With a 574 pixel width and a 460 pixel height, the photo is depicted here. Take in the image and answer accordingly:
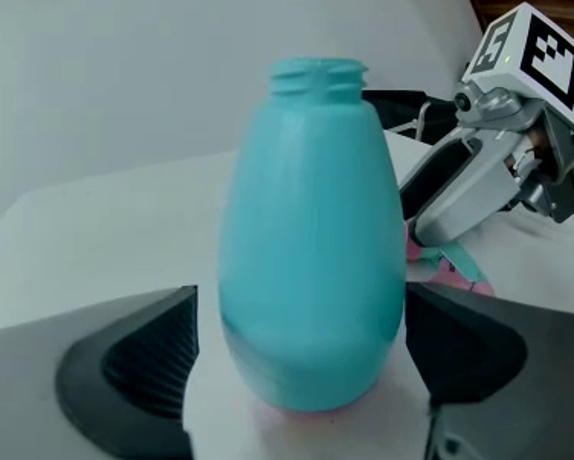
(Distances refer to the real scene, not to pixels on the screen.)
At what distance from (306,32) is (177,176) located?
105.3cm

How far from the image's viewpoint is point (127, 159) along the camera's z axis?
0.914m

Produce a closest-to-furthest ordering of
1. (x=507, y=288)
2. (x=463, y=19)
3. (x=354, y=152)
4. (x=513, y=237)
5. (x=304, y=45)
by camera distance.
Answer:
(x=354, y=152)
(x=507, y=288)
(x=513, y=237)
(x=304, y=45)
(x=463, y=19)

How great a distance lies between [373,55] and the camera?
1.066m

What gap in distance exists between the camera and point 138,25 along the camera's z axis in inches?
23.51

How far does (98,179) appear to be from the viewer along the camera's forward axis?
333mm

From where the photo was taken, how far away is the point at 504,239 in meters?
0.186

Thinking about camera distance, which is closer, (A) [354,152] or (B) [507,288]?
(A) [354,152]

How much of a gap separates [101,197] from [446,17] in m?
2.358

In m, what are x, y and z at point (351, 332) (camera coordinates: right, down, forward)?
(0.017, 0.029, 0.062)

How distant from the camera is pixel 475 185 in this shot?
110 millimetres

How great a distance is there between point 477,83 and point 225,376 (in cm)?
27.8

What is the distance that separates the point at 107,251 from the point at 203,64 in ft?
3.123

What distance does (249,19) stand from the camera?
74.0 cm

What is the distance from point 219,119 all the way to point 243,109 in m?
0.129

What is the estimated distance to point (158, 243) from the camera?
22.2cm

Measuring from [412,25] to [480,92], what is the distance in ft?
5.536

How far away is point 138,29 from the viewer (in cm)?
60.9

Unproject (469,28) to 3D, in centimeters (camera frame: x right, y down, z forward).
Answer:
(170.2, -178.1, 121.6)

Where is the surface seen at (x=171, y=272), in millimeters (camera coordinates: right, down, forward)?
(-98, 39, 192)

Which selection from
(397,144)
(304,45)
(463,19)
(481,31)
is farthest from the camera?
(481,31)

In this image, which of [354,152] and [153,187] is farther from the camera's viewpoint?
[153,187]

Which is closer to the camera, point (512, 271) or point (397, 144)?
point (512, 271)
